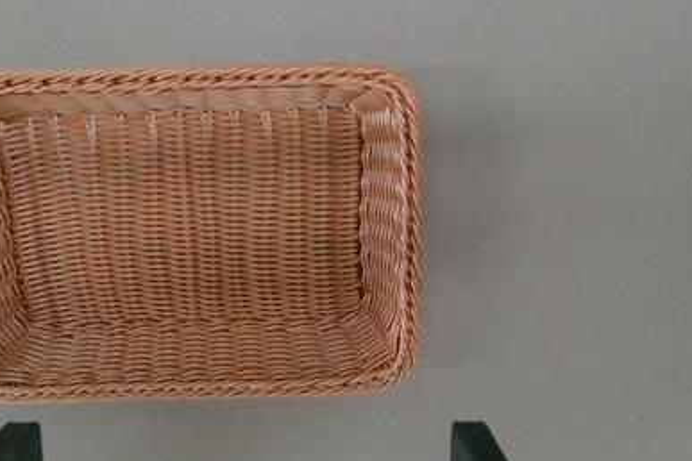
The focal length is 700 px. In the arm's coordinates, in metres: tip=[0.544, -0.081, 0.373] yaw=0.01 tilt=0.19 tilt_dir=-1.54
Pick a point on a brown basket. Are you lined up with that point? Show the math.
Brown basket: pixel (152, 231)
Spot straight below the gripper: (274, 124)
Offset right in the image ≈ -0.097 m
Offset up in the image ≈ -0.082 m
Image right, in the arm's axes = (cos(yaw), sin(yaw)) = (cos(0.01), sin(0.01)) = (1.000, 0.010)
Image up, in the arm's axes = (-sin(yaw), cos(yaw)) = (-0.010, 1.000)
Move = offset right × image right + offset up × image up = -0.097 × (1.000, 0.010) + (-0.082) × (-0.010, 1.000) = (-0.096, -0.083) m
New position = tip + move = (0.544, -0.081) + (-0.096, -0.083) = (0.448, -0.164) m
Length of the move = √((-0.096)² + (-0.083)²) = 0.127 m
Lined up (within 0.02 m)? 0.127 ≥ 0.02, so no
